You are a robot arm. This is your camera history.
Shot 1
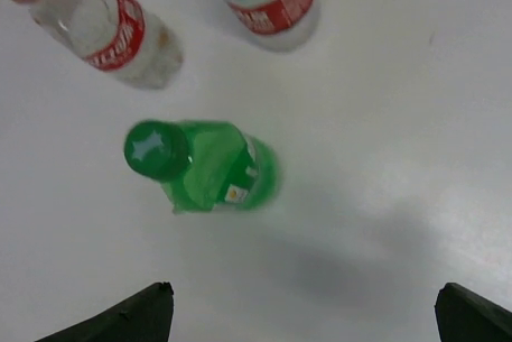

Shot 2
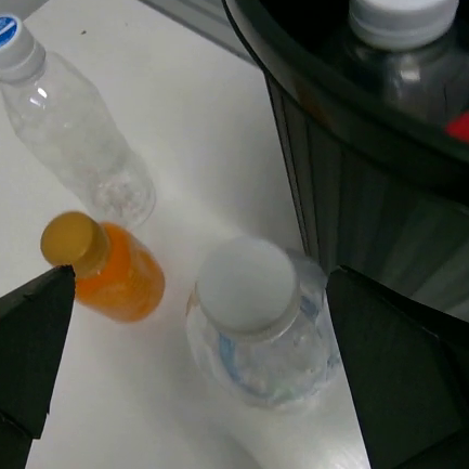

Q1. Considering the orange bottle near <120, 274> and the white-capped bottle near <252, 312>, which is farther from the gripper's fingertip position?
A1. the orange bottle

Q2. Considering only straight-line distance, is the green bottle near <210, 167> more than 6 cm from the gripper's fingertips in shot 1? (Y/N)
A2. Y

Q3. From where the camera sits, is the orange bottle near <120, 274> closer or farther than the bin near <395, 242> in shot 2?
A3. farther

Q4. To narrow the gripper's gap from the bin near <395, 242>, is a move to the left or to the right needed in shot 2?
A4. right

